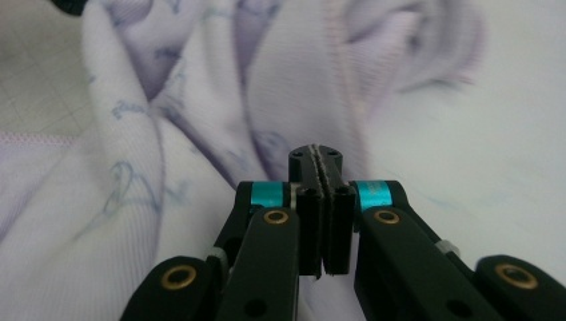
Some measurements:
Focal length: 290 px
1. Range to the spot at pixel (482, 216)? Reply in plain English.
About 13.3 centimetres from the camera.
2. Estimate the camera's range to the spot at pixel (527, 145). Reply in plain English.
Estimated at 15.0 centimetres.
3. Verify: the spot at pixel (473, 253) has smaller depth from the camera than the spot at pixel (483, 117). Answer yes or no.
yes
